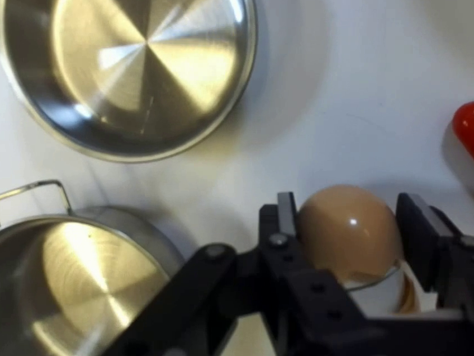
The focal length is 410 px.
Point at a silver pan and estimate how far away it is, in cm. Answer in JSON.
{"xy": [127, 45], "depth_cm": 17.6}
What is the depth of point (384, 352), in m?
0.077
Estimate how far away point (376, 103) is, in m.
0.177
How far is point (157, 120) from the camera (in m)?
0.182
